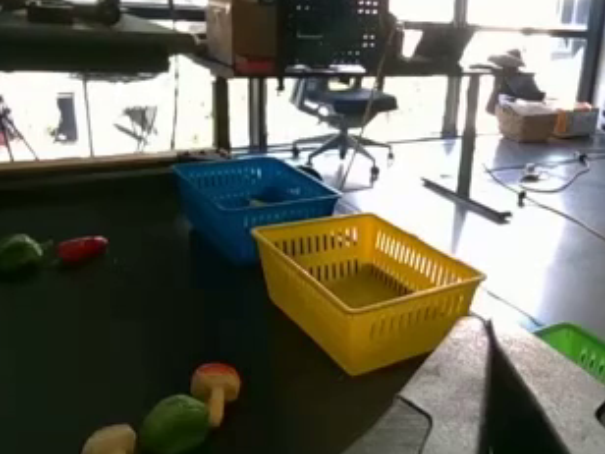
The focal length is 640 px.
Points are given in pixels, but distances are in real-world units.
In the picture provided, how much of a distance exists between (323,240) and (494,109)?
4653mm

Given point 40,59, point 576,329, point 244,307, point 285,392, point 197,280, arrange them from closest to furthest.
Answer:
point 576,329, point 285,392, point 244,307, point 197,280, point 40,59

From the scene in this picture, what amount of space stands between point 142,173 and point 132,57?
445 millimetres

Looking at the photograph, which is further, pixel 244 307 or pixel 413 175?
pixel 413 175

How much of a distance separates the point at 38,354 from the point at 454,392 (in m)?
0.426

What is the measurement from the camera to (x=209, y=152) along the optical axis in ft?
2.928

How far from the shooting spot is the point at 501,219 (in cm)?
333.0

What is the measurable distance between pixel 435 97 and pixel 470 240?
1.572 m

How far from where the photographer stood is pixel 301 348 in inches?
17.86

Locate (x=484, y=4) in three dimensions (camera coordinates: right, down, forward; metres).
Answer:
(1.196, -1.469, 4.117)

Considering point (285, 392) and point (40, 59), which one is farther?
point (40, 59)

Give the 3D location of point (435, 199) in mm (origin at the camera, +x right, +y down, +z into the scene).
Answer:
(763, -157, 3622)

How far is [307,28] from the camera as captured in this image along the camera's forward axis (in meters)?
2.667

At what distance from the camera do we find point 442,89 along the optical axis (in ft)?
14.088

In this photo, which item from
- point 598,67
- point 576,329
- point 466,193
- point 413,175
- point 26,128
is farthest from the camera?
point 598,67

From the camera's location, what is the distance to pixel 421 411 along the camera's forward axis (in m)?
0.069

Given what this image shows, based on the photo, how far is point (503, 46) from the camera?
4.340 meters

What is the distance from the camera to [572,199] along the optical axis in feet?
11.959

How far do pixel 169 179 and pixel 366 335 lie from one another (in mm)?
475

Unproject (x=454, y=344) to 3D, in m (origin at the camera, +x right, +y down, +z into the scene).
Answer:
(0.022, 0.017, 0.089)

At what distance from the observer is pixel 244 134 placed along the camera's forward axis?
3.718 meters

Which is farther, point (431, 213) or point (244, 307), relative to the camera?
point (431, 213)

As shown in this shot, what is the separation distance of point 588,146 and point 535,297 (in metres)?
2.997
